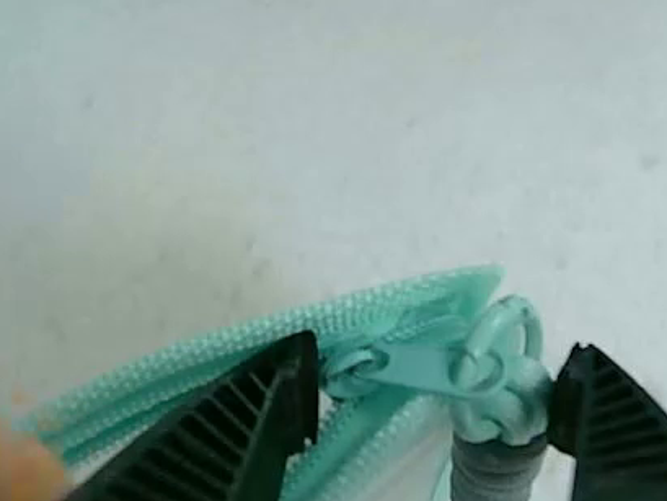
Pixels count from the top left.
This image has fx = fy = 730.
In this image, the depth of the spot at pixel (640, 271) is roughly 31.5 cm.
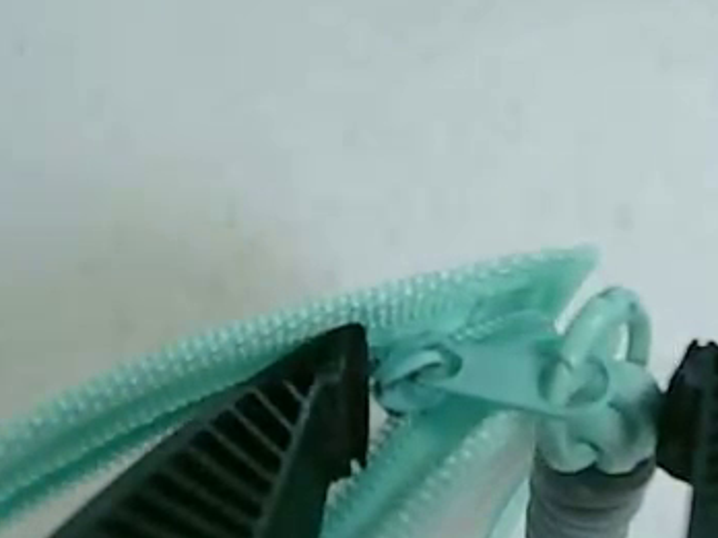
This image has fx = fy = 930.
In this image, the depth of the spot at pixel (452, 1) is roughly 34.3 cm.
